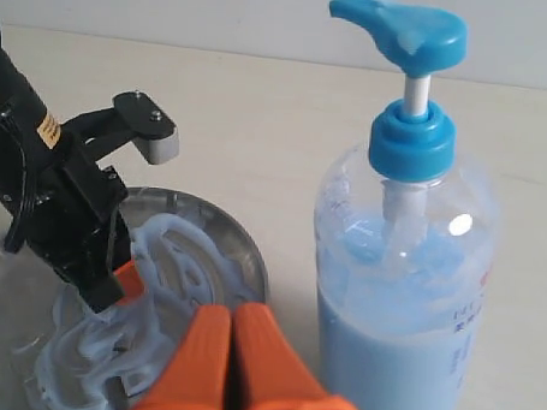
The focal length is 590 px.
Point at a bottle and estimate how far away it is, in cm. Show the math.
Pixel: (406, 209)
Opposite edges: (315, 214), (496, 227)
Apparent span = √((496 - 315)² + (227 - 214)²) = 181 px
Physical span ≈ 8.1 cm
Distance = focal length · physical span / apparent span = 590 · 8.1 / 181 = 26.4 cm
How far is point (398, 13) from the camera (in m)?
0.23
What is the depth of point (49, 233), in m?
0.37
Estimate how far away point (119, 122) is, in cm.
38.6
